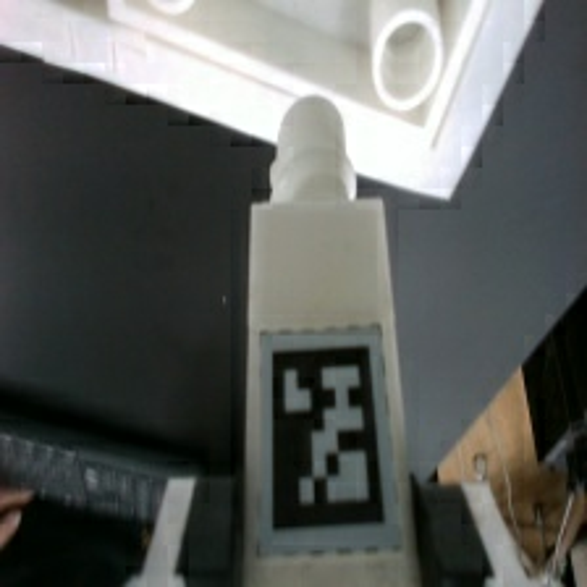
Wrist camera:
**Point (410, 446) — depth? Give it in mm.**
430 mm.

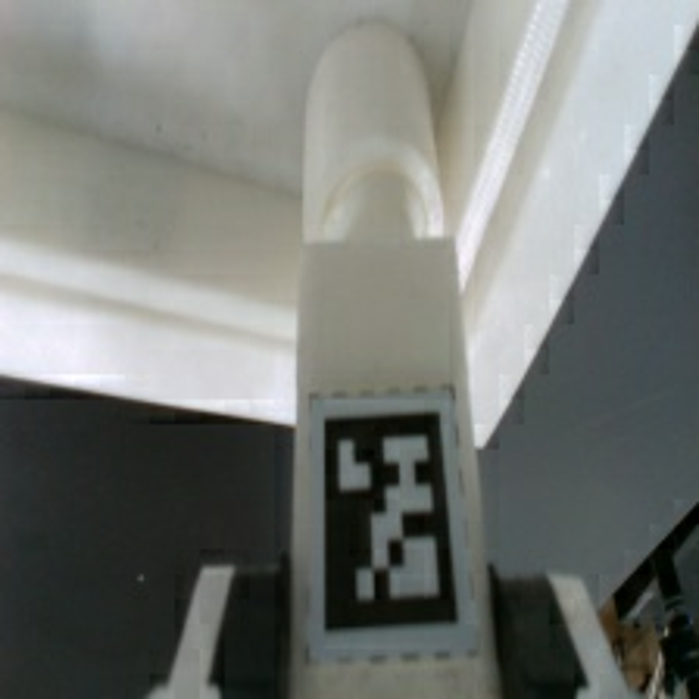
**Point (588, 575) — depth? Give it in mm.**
281 mm.

